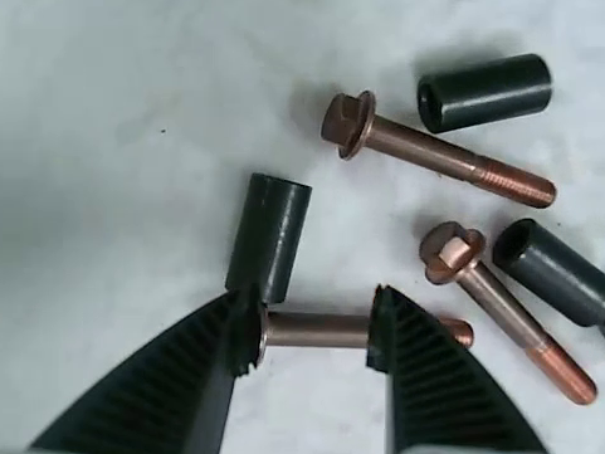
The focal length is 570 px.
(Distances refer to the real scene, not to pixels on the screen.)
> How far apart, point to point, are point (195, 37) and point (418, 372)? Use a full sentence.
The vector from point (195, 37) to point (418, 372) has a length of 0.107 m.
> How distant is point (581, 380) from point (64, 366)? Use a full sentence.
The segment joining point (64, 366) and point (581, 380) has a length of 0.152 m.
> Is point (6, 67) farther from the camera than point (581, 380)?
No
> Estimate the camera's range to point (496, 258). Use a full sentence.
The depth of point (496, 258) is 0.170 m.
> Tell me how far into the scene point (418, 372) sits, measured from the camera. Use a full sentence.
In this image, the depth of point (418, 372) is roughly 0.101 m.
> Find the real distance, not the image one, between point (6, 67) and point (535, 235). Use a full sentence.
Taking depth into account, point (6, 67) and point (535, 235) are 0.151 m apart.
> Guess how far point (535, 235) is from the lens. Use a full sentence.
From where the picture was taken, point (535, 235) is about 0.161 m away.
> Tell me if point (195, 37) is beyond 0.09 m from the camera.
Yes
